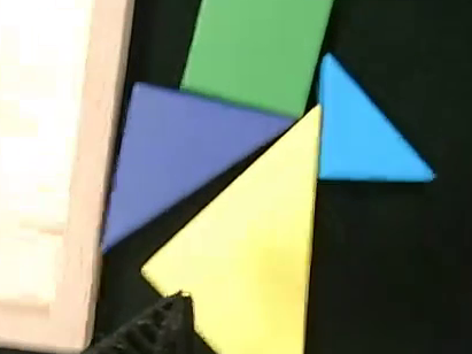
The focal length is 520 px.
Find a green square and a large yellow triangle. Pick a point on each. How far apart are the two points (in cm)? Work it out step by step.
Green square: pixel (257, 40), depth ≈ 14.7 cm
Large yellow triangle: pixel (253, 269), depth ≈ 15.8 cm
Difference across the image ≈ 6.5 cm
Depth difference = 15.8 − 14.7 = 1.1 cm
Distance = √(difference across the image² + depth difference²) = √(6.5² + 1.1²) = 6.6 cm
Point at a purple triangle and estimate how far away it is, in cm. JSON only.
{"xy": [177, 156], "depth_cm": 15.2}
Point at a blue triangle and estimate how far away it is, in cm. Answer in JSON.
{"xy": [361, 137], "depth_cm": 15.1}
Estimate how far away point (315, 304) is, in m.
0.164
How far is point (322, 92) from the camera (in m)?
0.151
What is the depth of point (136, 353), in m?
0.105
